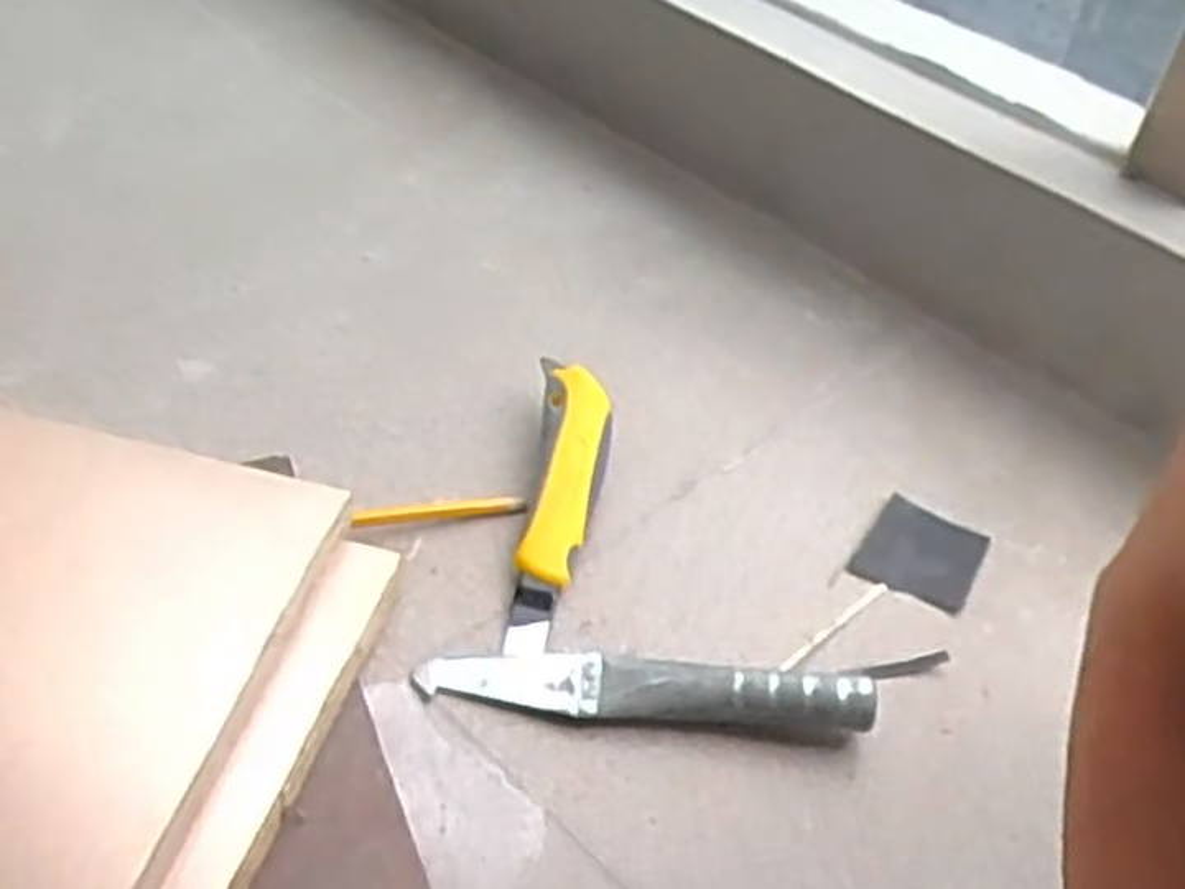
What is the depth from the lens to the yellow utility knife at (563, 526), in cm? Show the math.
Opposite edges: (580, 365), (541, 652)
Actual span across the line of sight ≈ 15.0 cm
Span in the image = √((580 - 541)² + (652 - 365)²) = 290 px
Focal length ≈ 1220 px
Distance = focal length × actual span / span in the image = 1220 × 15.0 / 290 = 63.1 cm
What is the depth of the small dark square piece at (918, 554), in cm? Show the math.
Opposite edges: (866, 531), (973, 583)
Actual span across the line of sight ≈ 6.3 cm
Span in the image = √((973 - 866)² + (583 - 531)²) = 119 px
Distance = focal length × actual span / span in the image = 1220 × 6.3 / 119 = 64.6 cm
